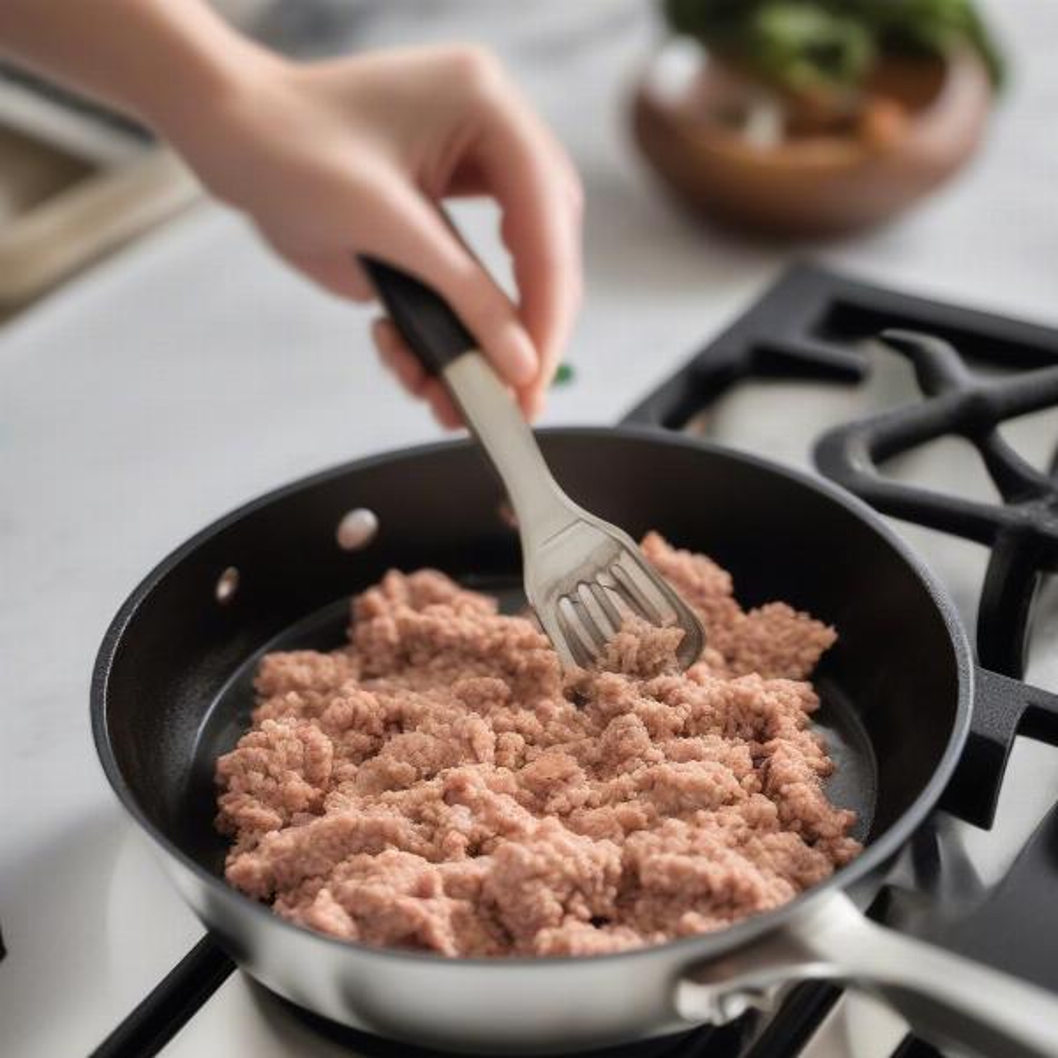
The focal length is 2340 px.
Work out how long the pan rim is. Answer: Looks like 24.4 cm.
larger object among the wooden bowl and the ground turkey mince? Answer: The ground turkey mince is larger.
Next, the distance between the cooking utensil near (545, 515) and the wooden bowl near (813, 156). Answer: Straight line: 35.9 cm.
